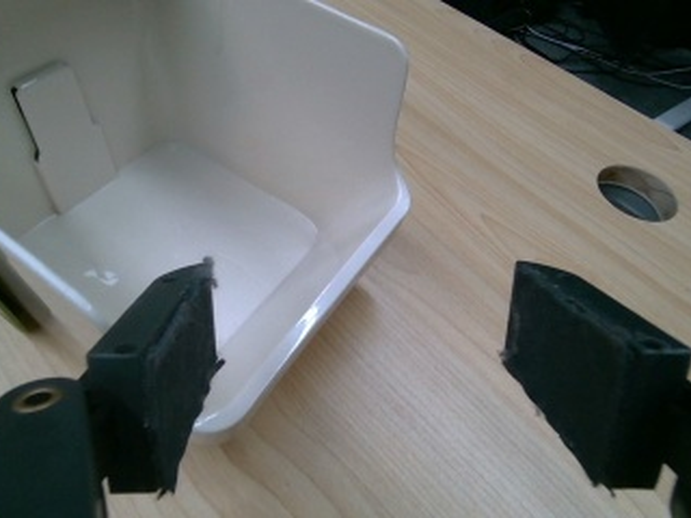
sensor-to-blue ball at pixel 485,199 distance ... not found
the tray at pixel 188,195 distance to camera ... 257 millimeters
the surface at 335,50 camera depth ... 186 millimeters
